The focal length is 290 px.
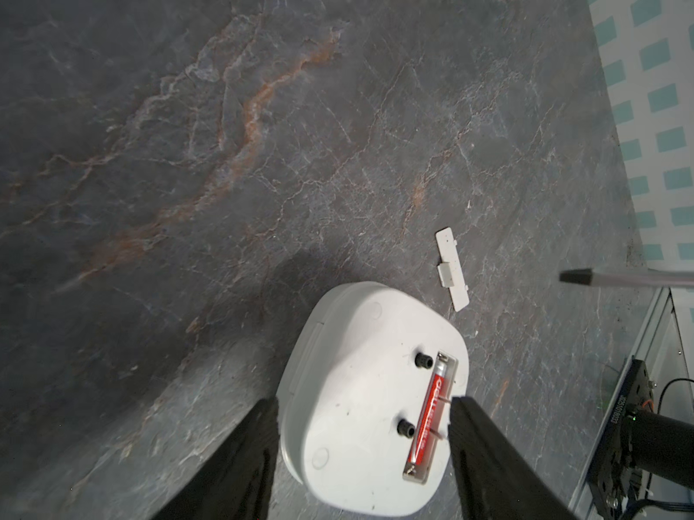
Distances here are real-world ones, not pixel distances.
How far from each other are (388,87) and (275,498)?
0.227 meters

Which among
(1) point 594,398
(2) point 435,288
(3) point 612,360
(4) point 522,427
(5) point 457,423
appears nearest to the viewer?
(5) point 457,423

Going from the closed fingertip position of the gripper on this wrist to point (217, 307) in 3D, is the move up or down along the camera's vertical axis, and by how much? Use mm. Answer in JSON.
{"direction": "up", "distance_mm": 28}

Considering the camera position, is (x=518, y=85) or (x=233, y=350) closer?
(x=233, y=350)

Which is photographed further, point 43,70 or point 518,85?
point 518,85

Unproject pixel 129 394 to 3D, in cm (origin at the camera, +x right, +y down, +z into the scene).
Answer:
(-8.4, 4.9, 11.8)

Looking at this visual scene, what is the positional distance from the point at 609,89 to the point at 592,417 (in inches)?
17.75

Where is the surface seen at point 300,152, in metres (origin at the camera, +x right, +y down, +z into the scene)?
(-0.024, -0.054, 0.157)

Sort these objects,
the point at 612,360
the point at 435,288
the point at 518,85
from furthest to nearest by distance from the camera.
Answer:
the point at 612,360 → the point at 518,85 → the point at 435,288

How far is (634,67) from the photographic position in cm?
40.3

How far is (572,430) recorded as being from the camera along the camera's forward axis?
0.294 meters

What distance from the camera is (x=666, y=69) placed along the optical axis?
381 millimetres

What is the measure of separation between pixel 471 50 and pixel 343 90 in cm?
14.2

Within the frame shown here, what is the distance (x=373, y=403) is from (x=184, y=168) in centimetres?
12.7

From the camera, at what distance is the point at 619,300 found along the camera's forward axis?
0.375m

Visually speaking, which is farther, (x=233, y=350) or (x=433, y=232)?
(x=433, y=232)

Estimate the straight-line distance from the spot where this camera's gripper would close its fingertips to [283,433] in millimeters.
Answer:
49

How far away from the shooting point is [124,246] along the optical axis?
0.119m

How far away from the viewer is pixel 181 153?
129mm

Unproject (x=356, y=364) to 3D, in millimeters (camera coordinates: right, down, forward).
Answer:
(5, 42, 125)

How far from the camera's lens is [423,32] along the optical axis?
0.681ft

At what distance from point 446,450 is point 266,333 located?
0.107 m

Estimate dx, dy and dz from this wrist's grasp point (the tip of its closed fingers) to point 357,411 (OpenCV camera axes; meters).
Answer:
(0.000, 0.012, 0.028)

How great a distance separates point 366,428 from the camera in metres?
0.127

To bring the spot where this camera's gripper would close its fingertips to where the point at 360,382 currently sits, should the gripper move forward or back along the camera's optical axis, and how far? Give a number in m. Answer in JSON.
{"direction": "forward", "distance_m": 0.029}

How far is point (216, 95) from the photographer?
0.137 metres

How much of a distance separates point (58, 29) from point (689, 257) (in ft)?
2.476
